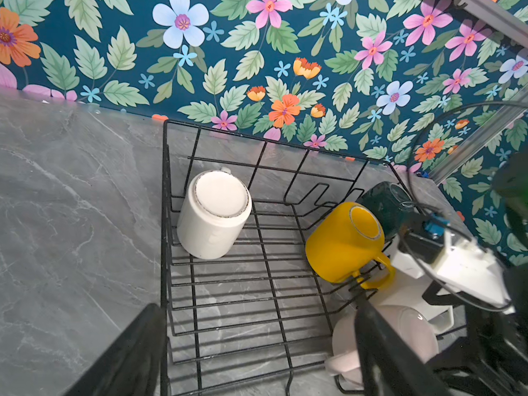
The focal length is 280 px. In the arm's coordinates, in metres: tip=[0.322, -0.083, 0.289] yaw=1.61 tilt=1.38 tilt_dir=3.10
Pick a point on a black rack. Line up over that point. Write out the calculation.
Black rack: pixel (223, 295)
Spot straight below the gripper: below the picture
Offset right in the picture: about 0.055 m
Offset up in the picture: about 0.140 m
Picture right, in the arm's axes = (cos(yaw), sin(yaw)) = (cos(1.61), sin(1.61)) = (-0.039, 0.999)
Picture up, in the arm's axes = (-sin(yaw), cos(yaw)) = (-0.999, -0.039)
Move = offset right * picture right + offset up * picture up = 0.055 * (-0.039, 0.999) + 0.140 * (-0.999, -0.039) = (-0.142, 0.049) m
Goal = tip + move = (0.322, -0.083) + (-0.142, 0.049) = (0.180, -0.034) m
Length of the move = sqrt((-0.142)^2 + 0.049^2) = 0.150 m
Lined up before moving (within 0.02 m)? 0.150 >= 0.02, so no
